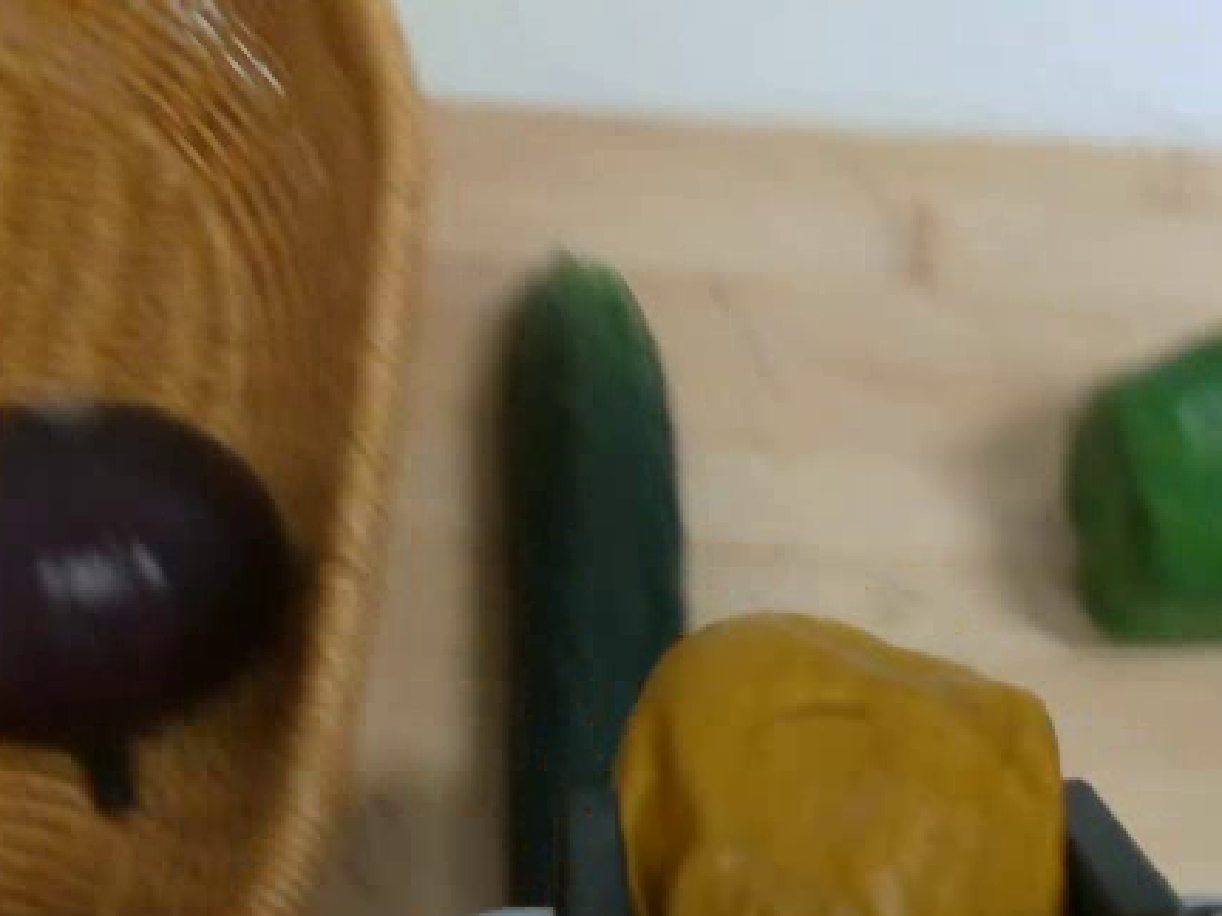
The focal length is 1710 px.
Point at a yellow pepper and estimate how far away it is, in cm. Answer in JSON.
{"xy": [846, 801], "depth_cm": 17.0}
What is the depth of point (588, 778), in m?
0.341
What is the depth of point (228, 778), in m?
0.368
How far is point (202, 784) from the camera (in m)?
0.369
